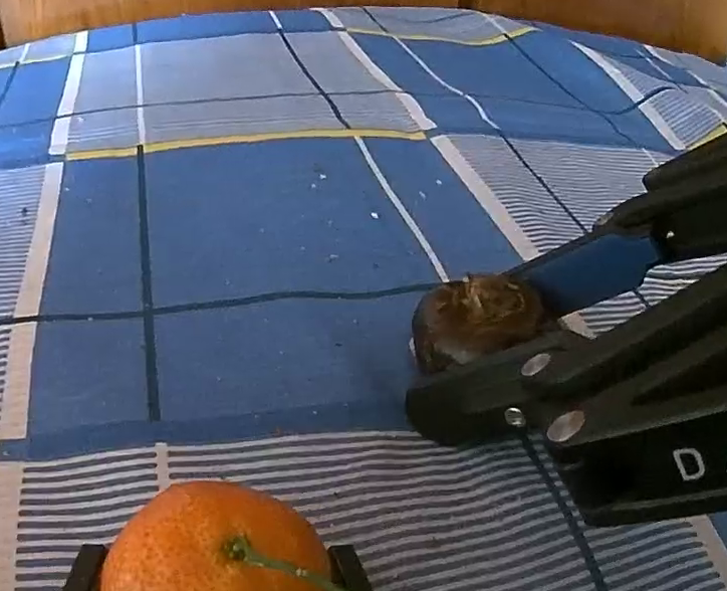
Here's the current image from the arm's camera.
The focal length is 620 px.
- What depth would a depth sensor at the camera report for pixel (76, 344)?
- Around 16.0 centimeters.
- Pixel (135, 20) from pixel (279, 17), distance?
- Around 12.0 centimeters, point to point.
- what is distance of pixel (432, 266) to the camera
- About 21.0 centimeters.
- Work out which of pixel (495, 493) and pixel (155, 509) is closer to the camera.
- Pixel (155, 509) is closer.
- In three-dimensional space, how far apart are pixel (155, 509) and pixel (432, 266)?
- It comes to 13.9 centimeters.
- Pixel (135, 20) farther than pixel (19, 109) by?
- Just about 14.7 centimeters.
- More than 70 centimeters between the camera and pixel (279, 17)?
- No
